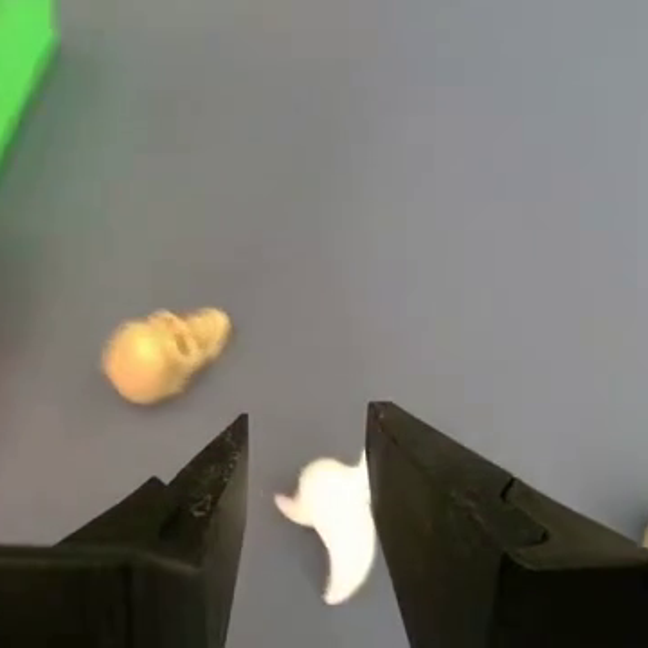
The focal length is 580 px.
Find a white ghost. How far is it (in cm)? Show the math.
Location: (328, 506)
Opposite edges: (318, 460), (337, 603)
Span in pixels = √((337 - 318)² + (603 - 460)²) = 144 px
Actual span ≈ 3.5 cm
Distance = focal length · actual span / span in pixels = 580 · 3.5 / 144 = 14.1 cm
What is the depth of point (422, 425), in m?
0.093
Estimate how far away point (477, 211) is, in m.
0.187
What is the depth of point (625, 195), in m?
0.187
